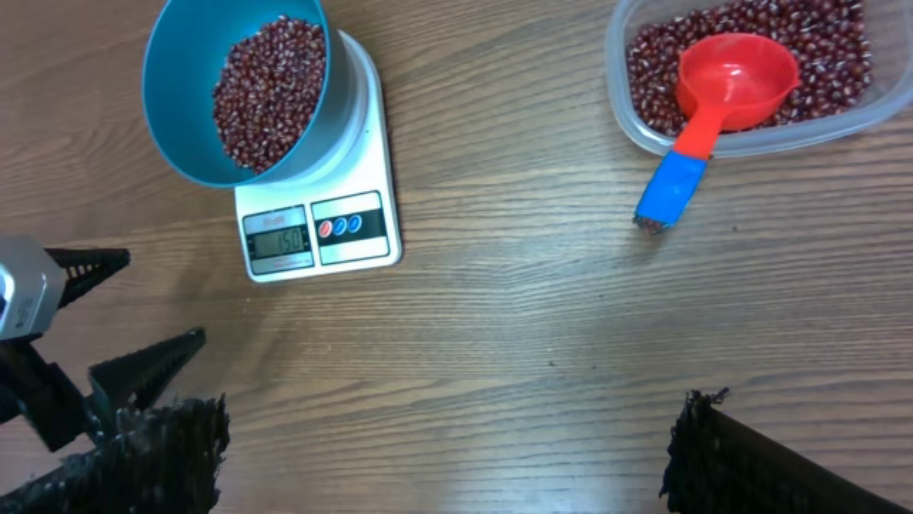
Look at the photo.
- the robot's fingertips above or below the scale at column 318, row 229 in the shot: below
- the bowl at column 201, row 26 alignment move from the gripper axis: left by 20.2 cm, up by 8.5 cm
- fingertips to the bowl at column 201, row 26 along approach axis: 33.4 cm
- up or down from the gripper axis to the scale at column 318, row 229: down
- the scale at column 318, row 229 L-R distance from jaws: left by 11.8 cm
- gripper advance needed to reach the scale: 30.1 cm
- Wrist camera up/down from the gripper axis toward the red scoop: up
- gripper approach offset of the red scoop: 25.1 cm
